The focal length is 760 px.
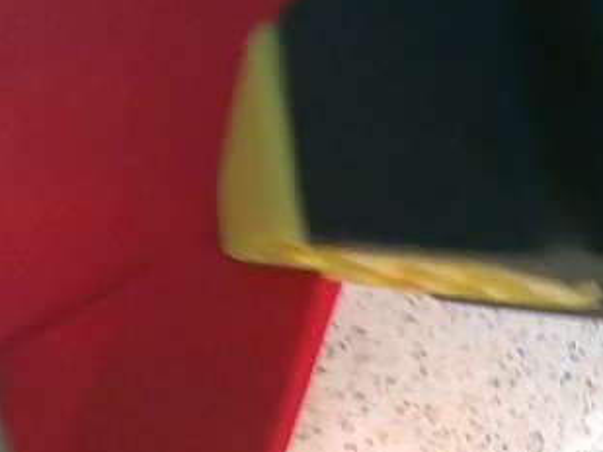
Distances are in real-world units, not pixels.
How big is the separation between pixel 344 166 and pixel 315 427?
0.355 feet

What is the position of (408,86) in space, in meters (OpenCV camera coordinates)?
(0.013, -0.017, 0.094)

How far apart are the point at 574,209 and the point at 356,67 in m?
0.034

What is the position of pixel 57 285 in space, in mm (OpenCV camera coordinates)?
(-54, 13, 168)

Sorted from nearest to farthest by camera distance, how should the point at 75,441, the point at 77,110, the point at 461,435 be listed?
the point at 75,441 < the point at 77,110 < the point at 461,435

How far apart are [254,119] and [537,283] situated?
0.046m

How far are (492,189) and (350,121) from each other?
23mm

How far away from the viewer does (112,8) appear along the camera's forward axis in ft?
0.609

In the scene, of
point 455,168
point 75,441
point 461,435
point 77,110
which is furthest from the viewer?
point 461,435

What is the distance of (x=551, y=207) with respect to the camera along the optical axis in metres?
0.081

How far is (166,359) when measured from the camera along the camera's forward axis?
0.509ft

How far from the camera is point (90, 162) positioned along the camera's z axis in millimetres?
175

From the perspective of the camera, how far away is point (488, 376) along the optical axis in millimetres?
217

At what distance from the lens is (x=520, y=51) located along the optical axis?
88mm

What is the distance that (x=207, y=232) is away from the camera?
159 mm

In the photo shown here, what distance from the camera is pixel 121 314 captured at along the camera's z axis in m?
0.162

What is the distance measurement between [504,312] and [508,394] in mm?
25

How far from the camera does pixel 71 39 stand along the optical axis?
0.609 ft

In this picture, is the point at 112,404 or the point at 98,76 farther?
the point at 98,76

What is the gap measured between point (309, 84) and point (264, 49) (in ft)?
0.037

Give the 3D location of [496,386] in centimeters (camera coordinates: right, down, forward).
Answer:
(5.6, 4.7, 21.7)

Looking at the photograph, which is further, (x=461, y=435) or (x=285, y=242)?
(x=461, y=435)
